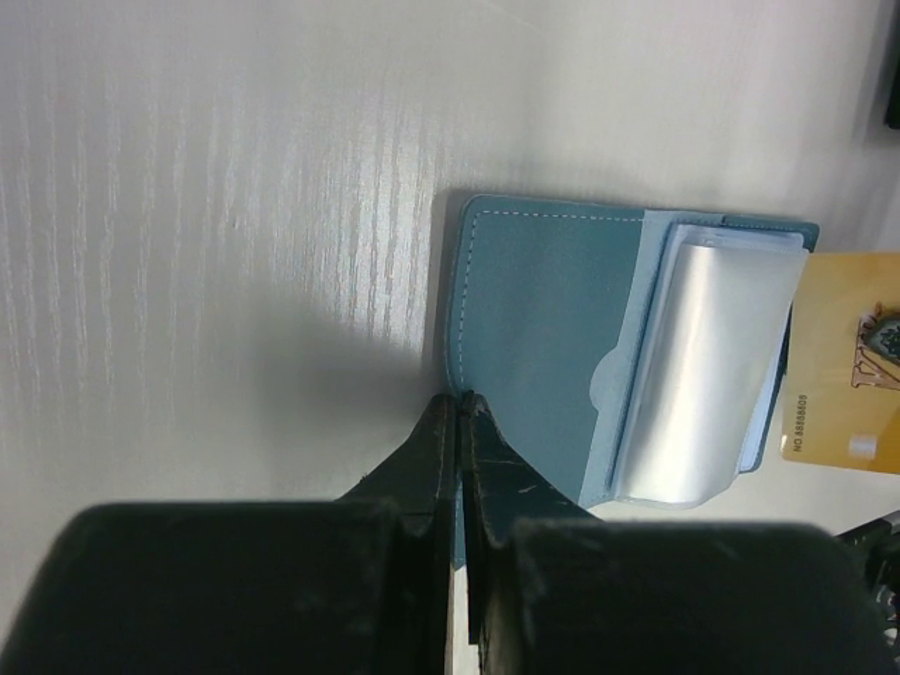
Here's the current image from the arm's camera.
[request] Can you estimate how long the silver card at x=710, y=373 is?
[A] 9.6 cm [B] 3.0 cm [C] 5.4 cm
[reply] A
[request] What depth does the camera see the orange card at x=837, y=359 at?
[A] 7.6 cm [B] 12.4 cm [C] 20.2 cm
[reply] C
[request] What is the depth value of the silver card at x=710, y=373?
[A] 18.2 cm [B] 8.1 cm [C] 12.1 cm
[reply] A
